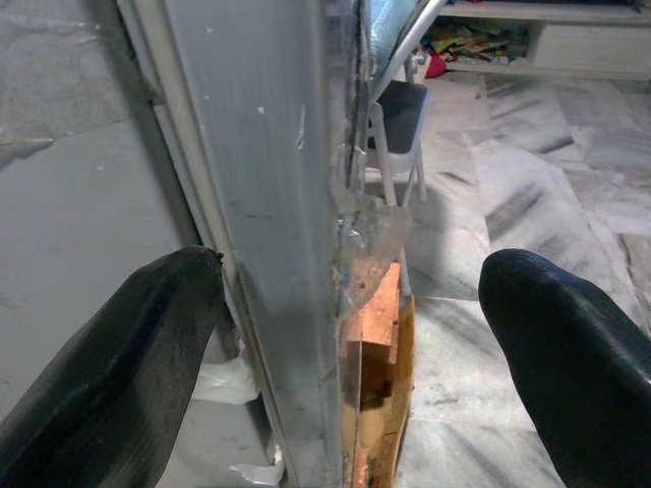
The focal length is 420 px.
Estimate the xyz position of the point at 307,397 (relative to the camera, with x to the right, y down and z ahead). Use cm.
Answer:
(-0.9, 6.9, 18.5)

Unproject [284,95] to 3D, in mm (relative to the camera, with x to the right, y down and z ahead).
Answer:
(-9, -29, 81)

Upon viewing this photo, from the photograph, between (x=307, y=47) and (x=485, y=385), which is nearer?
(x=307, y=47)

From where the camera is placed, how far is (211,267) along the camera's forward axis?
0.294 feet

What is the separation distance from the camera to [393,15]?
0.67 meters

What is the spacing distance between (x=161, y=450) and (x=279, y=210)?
0.179ft

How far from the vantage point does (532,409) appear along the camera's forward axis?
79 millimetres

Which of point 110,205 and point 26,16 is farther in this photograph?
point 110,205

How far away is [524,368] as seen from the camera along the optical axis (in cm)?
8.1

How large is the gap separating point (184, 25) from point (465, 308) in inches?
38.97

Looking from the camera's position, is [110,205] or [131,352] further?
[110,205]

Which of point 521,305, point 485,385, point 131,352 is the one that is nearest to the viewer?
point 131,352

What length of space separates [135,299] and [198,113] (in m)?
0.04

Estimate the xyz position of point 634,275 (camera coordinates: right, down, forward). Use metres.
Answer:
(0.767, 0.077, 1.030)

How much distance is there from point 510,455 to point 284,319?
85.3 cm

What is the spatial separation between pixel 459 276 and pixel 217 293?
99.8 cm

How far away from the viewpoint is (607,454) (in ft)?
0.20

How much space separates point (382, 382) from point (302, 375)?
712 millimetres

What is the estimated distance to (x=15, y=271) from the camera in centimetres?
11.7

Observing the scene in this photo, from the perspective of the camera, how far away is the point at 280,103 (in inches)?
3.21

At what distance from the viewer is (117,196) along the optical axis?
0.10 metres

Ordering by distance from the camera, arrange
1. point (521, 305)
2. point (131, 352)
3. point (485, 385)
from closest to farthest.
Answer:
point (131, 352)
point (521, 305)
point (485, 385)

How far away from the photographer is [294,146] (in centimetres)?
8.8
